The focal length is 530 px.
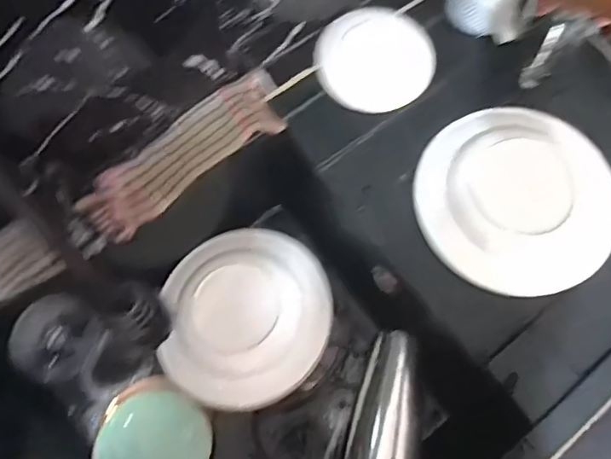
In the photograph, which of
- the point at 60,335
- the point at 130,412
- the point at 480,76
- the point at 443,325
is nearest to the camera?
the point at 60,335

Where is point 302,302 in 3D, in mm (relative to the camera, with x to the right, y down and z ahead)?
(-3, 92, 678)

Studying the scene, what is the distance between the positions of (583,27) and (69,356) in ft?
2.048

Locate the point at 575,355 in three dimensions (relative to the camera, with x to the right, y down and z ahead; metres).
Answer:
(0.287, 0.134, 0.562)

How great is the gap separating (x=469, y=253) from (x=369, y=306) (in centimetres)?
17.9

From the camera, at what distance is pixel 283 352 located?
665 millimetres

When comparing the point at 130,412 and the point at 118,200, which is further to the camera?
the point at 130,412

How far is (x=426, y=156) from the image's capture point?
2.084 feet

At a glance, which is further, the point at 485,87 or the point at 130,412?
the point at 485,87

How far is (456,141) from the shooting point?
0.628 m

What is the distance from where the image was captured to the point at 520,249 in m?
0.563

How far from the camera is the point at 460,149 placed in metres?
0.618

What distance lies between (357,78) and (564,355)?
39.3 centimetres

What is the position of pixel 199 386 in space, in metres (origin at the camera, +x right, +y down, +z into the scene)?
(-0.130, 0.193, 0.664)

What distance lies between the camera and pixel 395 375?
0.603 meters

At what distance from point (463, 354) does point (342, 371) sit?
195 millimetres

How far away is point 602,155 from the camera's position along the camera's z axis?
61.3cm

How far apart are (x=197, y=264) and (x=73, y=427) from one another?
258mm

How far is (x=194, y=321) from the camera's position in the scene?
26.71 inches

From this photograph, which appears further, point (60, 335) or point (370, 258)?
point (370, 258)

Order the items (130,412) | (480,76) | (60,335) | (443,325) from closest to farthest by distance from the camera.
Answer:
(60,335) < (443,325) < (130,412) < (480,76)

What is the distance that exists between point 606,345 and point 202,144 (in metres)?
0.497

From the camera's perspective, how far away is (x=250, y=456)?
2.546 feet
